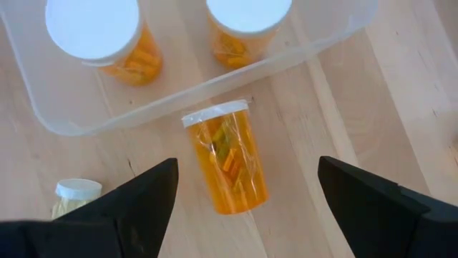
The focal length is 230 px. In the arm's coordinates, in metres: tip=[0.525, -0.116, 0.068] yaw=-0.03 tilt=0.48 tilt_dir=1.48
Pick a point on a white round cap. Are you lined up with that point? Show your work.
White round cap: pixel (232, 107)
Going straight down, the gripper lands at: (243, 165)
Gap right in the picture ≈ -0.006 m
Gap up in the picture ≈ 0.035 m
Picture right, in the arm's axes = (cos(yaw), sin(yaw)) = (cos(-0.03), sin(-0.03)) = (1.000, -0.030)
Picture up, in the arm's axes = (-sin(yaw), cos(yaw)) = (0.030, 1.000)
Move = gap right · picture right + gap up · picture up = -0.006 · (1.000, -0.030) + 0.035 · (0.030, 1.000) = (-0.005, 0.035) m
New position = tip + move = (0.525, -0.116) + (-0.005, 0.035) = (0.520, -0.081) m
Distance to move = √((-0.005)² + 0.035²) = 0.035 m
Lined up (within 0.02 m)? 0.035 ≥ 0.02, so no
